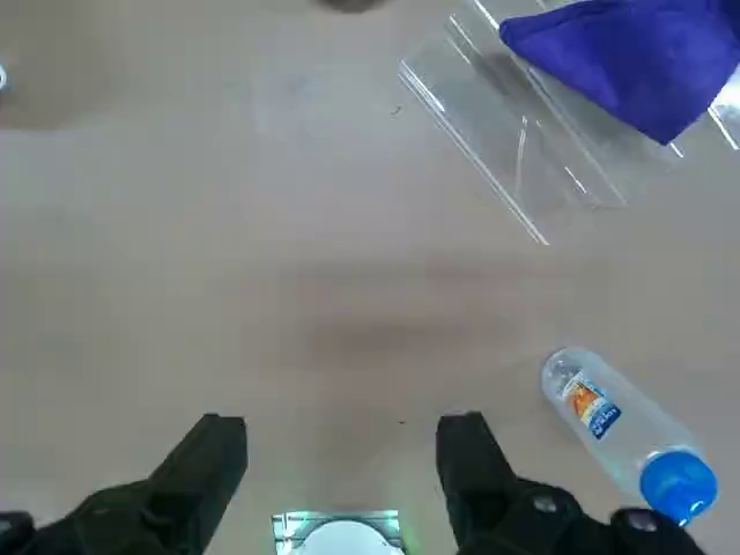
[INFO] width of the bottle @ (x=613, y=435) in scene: 87 mm
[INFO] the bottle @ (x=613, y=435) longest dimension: 245 mm
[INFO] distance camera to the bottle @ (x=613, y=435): 459 mm
